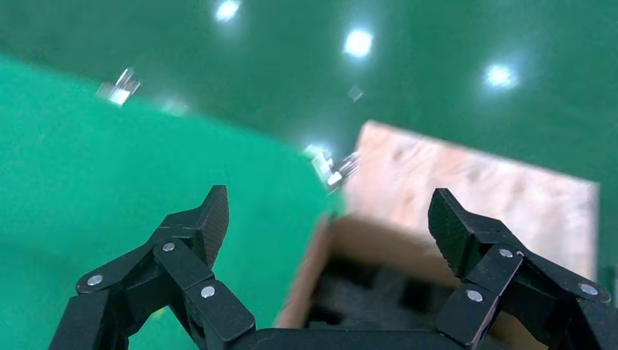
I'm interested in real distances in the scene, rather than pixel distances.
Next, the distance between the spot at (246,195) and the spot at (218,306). It's about 19.3 inches.
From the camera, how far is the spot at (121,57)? Maybe 28.0 inches.
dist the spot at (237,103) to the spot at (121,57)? The distance is about 12.3 inches.
